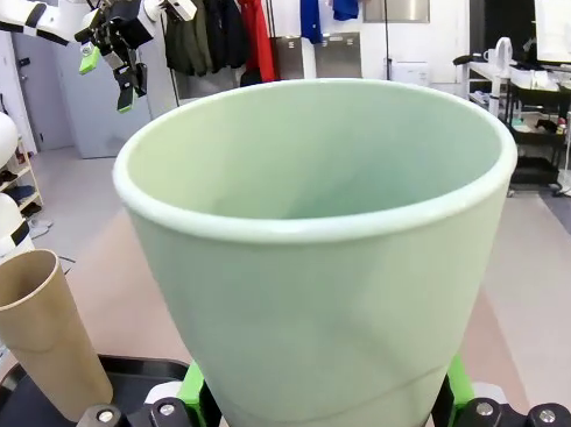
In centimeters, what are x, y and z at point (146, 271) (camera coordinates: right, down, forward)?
(-19.9, 8.1, 57.4)

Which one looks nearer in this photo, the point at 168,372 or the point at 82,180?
the point at 168,372

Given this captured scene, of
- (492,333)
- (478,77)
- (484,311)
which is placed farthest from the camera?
(478,77)

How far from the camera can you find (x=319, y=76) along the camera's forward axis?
3.759 meters

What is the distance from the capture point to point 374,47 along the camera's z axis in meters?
3.569

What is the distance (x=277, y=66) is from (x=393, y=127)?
388.6cm

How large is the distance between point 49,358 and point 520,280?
72.31 inches

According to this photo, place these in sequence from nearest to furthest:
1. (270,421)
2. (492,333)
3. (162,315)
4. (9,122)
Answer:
(270,421)
(492,333)
(162,315)
(9,122)

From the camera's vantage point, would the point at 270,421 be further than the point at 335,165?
No

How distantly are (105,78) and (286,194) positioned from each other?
3.913m

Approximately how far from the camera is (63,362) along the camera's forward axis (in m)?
0.310

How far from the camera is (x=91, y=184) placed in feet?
10.956

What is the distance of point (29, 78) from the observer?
407.9cm

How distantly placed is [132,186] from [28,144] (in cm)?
532.0

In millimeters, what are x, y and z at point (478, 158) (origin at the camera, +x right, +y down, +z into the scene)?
(42, -12, 84)

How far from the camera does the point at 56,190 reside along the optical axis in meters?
3.381

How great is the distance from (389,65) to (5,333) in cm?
375.8

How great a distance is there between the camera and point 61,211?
295.7cm

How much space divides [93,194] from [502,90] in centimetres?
307.9

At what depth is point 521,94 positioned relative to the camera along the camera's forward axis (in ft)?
7.104

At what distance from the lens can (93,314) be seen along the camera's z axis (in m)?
0.502

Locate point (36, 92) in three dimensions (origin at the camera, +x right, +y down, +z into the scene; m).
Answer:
(-2.885, -1.410, 4.144)

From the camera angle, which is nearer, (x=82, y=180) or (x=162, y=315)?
(x=162, y=315)
